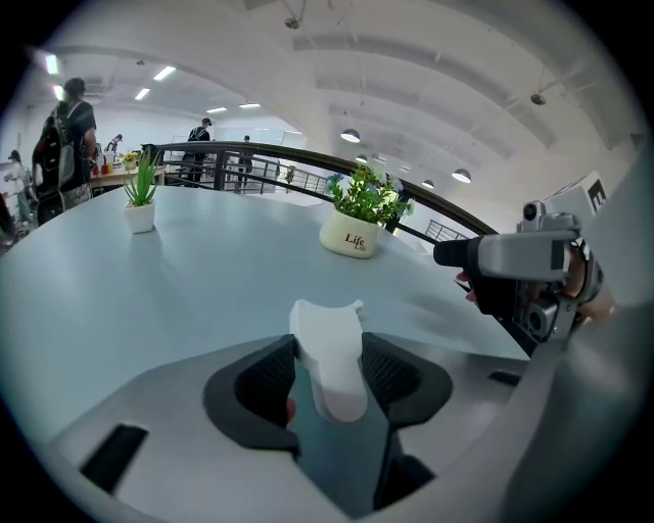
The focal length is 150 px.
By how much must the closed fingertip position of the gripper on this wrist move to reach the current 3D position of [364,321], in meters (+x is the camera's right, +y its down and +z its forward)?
(0.036, 0.018, 0.063)

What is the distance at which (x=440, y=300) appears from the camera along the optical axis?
0.27 metres

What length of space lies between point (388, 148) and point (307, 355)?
6098 millimetres

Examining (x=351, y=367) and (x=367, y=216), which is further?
(x=367, y=216)

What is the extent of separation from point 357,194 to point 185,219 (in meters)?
0.34

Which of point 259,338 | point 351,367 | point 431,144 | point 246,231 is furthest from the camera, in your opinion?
point 431,144

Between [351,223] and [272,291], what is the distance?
0.19 m

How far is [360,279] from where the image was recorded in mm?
252

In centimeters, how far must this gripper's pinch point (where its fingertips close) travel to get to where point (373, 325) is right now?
8.0

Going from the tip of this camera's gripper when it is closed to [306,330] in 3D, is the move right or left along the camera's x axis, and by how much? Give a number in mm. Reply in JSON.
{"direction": "left", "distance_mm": 22}

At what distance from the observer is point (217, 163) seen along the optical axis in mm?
973

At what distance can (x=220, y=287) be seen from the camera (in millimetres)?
147

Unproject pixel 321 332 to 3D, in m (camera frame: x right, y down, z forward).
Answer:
(-0.004, 0.048, 0.098)

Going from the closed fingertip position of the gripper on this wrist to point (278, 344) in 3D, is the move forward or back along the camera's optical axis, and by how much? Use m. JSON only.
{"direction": "back", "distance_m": 0.032}

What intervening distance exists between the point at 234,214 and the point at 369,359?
1.284 feet

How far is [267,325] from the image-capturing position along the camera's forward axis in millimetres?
132

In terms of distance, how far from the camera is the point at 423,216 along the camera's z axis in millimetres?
4590

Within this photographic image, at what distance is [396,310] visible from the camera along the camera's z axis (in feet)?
0.69

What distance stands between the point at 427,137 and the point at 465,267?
5503 mm

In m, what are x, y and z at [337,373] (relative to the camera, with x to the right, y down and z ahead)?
(0.007, 0.072, 0.086)

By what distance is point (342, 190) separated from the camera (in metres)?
0.29

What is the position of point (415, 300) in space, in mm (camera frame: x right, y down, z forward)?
(153, 70, 244)

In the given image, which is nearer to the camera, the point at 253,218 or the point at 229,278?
the point at 229,278

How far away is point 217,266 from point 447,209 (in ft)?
3.22

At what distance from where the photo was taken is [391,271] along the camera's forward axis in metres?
0.32

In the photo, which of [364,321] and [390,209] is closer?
[364,321]

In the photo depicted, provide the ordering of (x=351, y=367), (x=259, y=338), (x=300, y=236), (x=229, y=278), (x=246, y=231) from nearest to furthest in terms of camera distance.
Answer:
1. (x=351, y=367)
2. (x=259, y=338)
3. (x=229, y=278)
4. (x=246, y=231)
5. (x=300, y=236)
